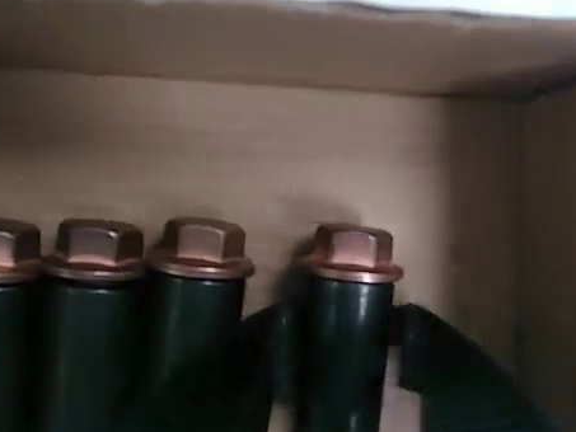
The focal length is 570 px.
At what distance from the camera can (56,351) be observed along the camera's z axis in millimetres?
103

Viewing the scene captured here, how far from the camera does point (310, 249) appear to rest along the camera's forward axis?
0.392ft

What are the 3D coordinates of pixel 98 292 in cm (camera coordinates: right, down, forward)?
(-3.3, 1.3, 10.3)

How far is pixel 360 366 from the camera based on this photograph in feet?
0.346

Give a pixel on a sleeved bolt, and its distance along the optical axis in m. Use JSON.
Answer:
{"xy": [347, 301], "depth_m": 0.104}

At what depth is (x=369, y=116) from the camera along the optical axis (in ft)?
0.388

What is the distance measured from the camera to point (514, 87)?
10.8 cm

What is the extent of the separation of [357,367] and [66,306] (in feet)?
0.172

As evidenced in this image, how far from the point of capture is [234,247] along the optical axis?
0.109 m

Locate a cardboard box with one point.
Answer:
(304, 40)

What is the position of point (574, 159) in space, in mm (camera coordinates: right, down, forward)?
(52, -10, 101)

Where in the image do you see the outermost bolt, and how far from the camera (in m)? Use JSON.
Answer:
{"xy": [341, 364], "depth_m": 0.105}

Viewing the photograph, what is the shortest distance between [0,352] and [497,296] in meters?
0.096

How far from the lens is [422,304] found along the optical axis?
122mm

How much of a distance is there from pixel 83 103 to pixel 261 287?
0.050 m

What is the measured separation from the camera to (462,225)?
120mm
